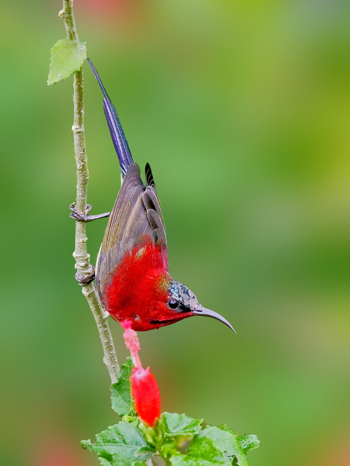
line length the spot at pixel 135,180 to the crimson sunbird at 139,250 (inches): 1.0
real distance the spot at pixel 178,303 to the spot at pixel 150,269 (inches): 0.8
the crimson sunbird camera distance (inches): 10.8
